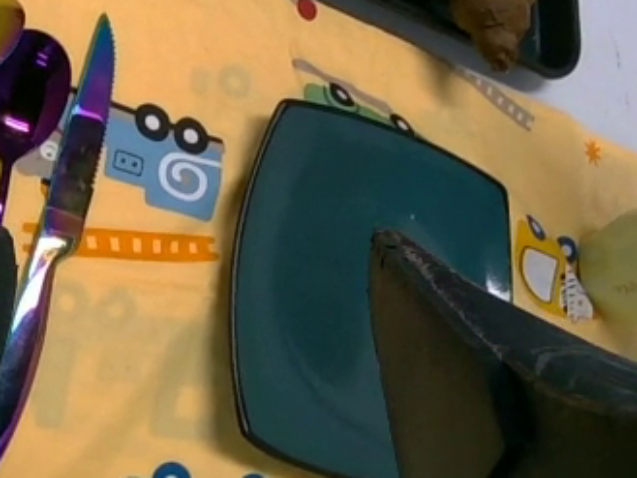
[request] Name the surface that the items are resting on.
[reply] A yellow cloth with cartoon vehicle prints
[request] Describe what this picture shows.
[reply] A dark teal, rounded-square plate lies on a yellow cloth printed with cartoon vehicles, with a shiny iridescent knife and spoon to its left, a dark tray holding a brown lumpy object above it, and a dark gripper reaching in from the lower right.
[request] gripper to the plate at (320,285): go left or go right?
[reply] Right
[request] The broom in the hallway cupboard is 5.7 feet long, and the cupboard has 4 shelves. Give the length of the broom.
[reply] 5.7 feet
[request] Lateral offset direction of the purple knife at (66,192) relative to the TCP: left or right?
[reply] Left
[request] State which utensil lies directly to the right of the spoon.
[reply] The shiny serrated knife
